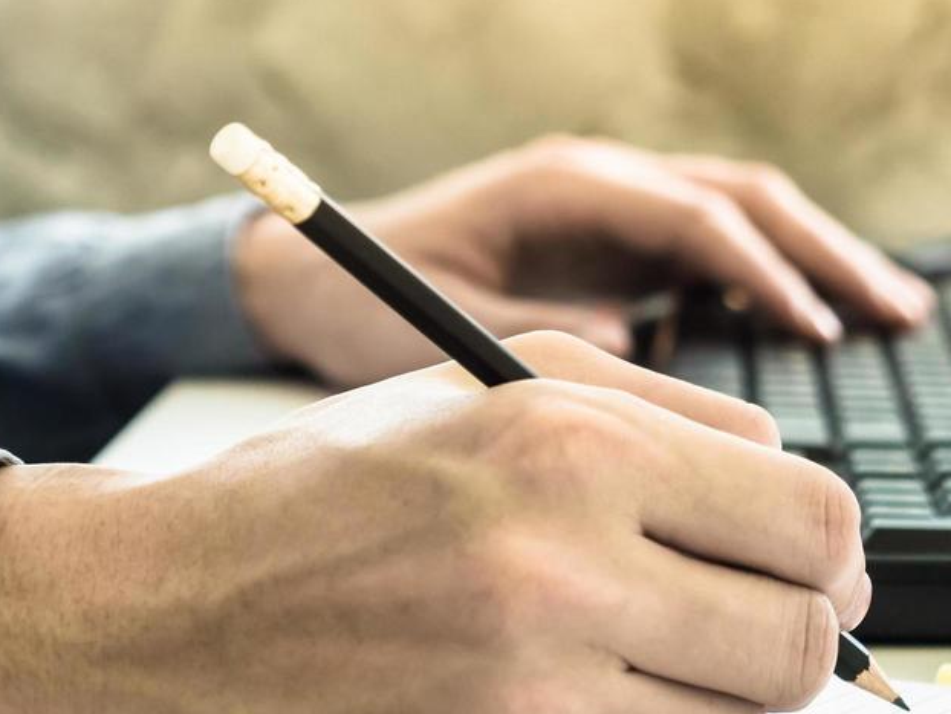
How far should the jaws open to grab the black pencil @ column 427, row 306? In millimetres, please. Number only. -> 8
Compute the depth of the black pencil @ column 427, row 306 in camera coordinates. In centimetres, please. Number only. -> 59.2
